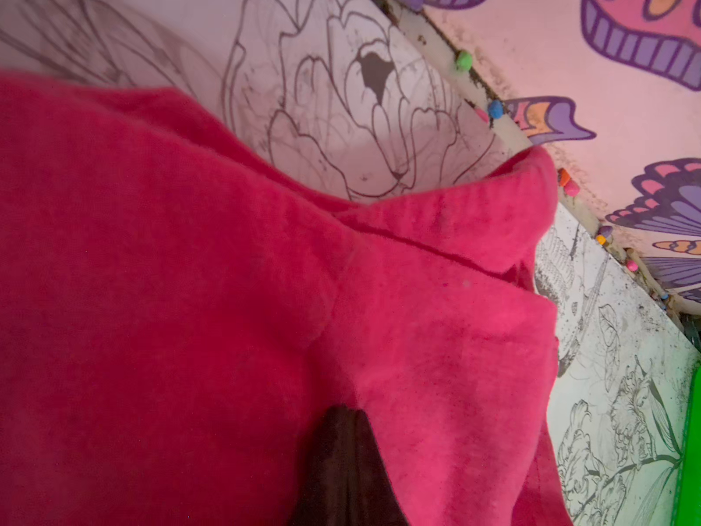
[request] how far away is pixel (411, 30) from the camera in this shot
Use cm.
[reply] 12.4 cm
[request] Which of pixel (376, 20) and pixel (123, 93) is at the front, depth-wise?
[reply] pixel (123, 93)
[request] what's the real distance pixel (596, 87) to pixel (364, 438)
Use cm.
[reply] 17.8 cm
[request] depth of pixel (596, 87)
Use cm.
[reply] 14.0 cm
